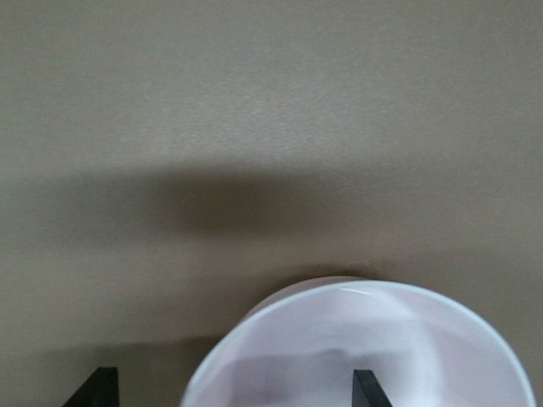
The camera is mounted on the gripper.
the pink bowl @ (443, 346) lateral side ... Right
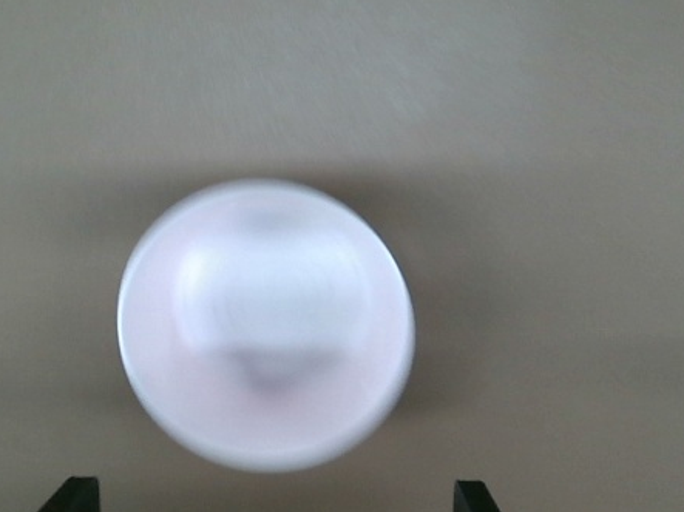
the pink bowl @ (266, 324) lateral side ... Left
